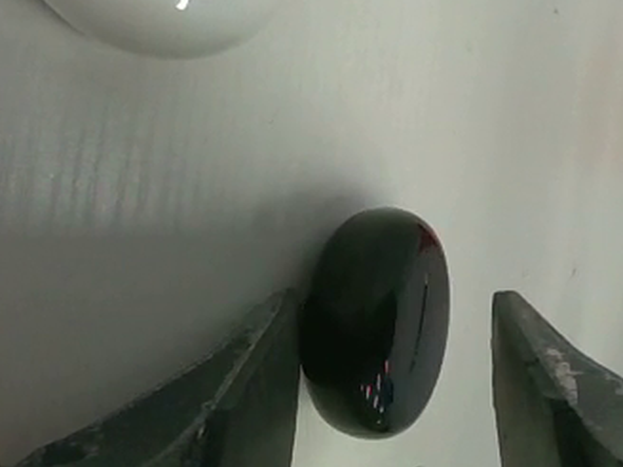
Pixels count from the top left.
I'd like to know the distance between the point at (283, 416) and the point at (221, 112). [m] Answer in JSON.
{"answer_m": 0.053}
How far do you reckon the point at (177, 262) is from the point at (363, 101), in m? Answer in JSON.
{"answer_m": 0.059}
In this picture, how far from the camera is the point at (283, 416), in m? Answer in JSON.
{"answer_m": 0.121}
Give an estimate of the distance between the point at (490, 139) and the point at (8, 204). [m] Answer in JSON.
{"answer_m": 0.146}
